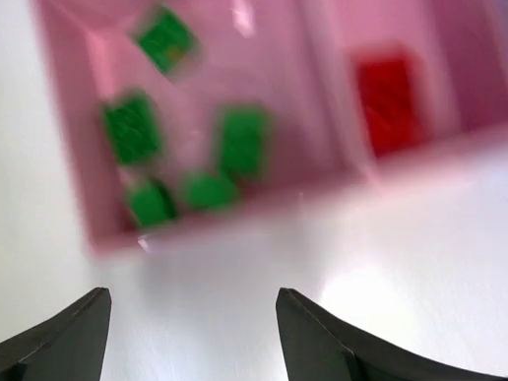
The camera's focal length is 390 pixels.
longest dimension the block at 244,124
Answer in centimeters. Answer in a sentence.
The longest measurement of the block at 244,124 is around 5 cm.
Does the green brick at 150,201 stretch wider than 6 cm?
no
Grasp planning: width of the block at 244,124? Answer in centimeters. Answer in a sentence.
To fit around the block at 244,124, the fingers should spread 3 cm.
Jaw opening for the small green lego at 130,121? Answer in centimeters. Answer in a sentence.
The true width of the small green lego at 130,121 is 3 cm.
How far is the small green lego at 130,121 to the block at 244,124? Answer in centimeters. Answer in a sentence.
Taking depth into account, the small green lego at 130,121 and the block at 244,124 are 8 cm apart.
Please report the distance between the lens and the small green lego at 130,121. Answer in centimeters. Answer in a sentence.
The small green lego at 130,121 appears at a camera distance of 26 cm.
